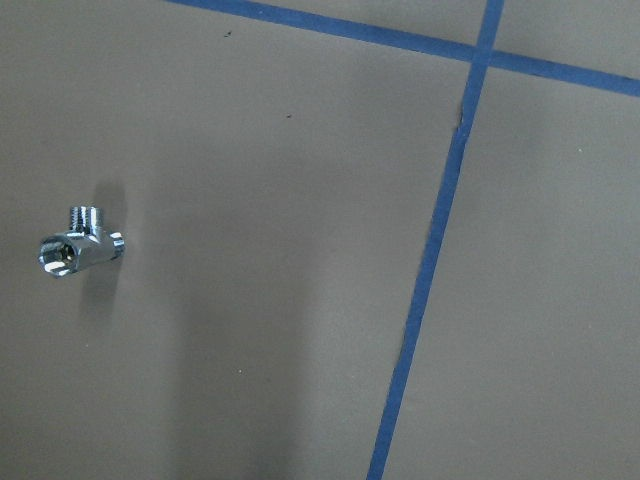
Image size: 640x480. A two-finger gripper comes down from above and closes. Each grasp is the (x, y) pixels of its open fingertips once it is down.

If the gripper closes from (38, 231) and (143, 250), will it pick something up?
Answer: Yes

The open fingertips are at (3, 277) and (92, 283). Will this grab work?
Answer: No

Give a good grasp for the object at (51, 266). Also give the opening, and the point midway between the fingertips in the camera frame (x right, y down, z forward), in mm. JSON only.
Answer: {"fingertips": [[82, 281], [91, 197]], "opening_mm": 54, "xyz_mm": [-145, 1, 287]}

